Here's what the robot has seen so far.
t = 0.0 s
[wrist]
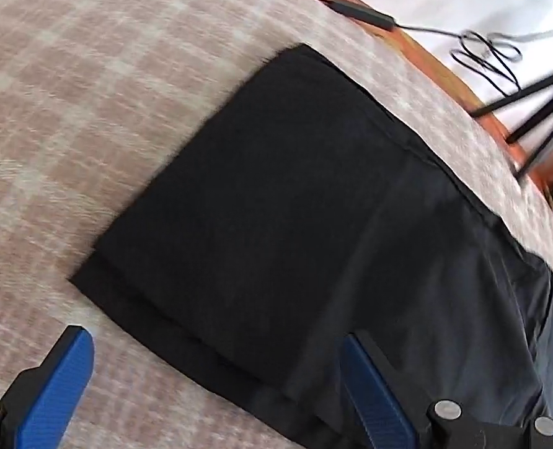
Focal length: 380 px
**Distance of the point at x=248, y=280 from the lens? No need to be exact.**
approximately 15 cm

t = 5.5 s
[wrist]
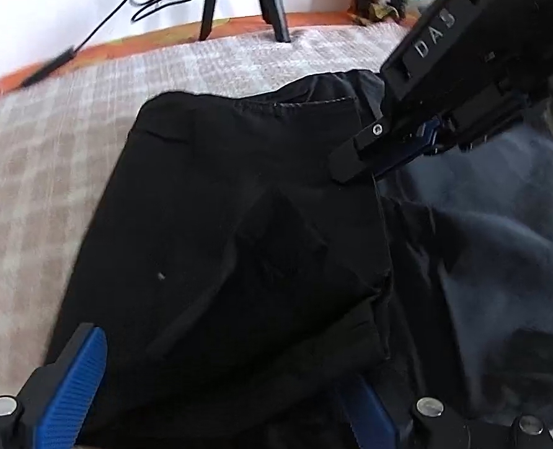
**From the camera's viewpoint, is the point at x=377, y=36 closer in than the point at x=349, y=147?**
nope

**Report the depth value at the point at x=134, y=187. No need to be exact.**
approximately 19 cm

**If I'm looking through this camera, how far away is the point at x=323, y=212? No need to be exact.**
approximately 17 cm

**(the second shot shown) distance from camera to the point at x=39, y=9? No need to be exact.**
approximately 33 cm

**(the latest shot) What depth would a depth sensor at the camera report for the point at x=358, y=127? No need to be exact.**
approximately 21 cm

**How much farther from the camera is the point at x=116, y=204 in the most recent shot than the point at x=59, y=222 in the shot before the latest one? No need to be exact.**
5 cm

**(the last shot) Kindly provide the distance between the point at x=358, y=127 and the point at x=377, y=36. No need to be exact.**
approximately 24 cm

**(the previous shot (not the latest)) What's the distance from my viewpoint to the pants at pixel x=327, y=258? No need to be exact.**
approximately 18 cm

